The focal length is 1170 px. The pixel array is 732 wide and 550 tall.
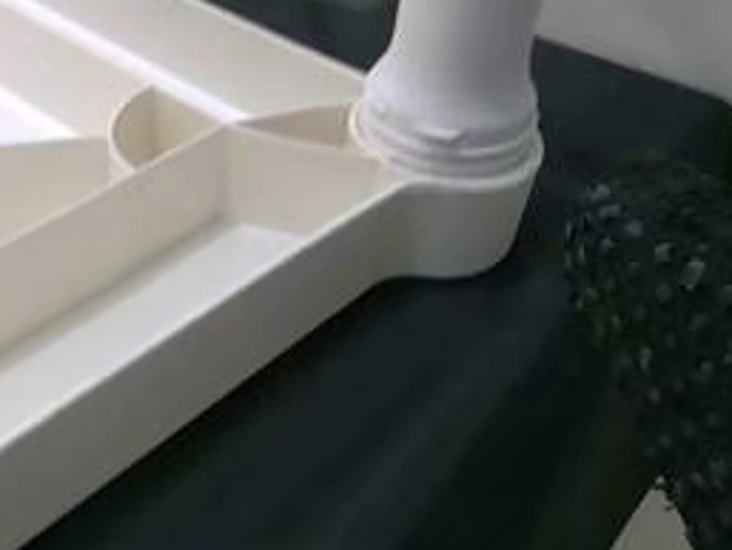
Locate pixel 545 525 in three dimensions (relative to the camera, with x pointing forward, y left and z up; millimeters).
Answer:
(356, -49, -71)

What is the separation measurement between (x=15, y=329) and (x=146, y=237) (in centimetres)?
5.3

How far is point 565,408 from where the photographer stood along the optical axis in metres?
0.362

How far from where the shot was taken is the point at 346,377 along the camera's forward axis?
0.334 m

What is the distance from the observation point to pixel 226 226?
14.92 inches

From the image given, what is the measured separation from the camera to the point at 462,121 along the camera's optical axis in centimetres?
34.4

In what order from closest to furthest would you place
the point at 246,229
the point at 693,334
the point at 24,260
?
the point at 693,334
the point at 24,260
the point at 246,229

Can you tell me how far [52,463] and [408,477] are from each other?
0.092 metres

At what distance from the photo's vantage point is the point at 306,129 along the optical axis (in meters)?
0.383

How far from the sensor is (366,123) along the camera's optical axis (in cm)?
36.0

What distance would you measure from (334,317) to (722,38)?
0.246 m

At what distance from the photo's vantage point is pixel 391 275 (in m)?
0.369

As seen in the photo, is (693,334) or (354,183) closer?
(693,334)

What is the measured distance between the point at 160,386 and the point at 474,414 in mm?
89

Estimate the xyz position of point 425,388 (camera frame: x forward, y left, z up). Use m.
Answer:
(0.335, -0.015, -0.031)

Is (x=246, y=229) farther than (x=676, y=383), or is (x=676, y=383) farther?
(x=246, y=229)

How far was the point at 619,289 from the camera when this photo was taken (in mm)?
98

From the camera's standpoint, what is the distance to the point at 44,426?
0.855 ft

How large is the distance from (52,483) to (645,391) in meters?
0.203

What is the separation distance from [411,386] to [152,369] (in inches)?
3.16

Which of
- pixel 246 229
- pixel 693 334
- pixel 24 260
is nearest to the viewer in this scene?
pixel 693 334

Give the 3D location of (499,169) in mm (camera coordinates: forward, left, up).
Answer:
(354, -39, 32)
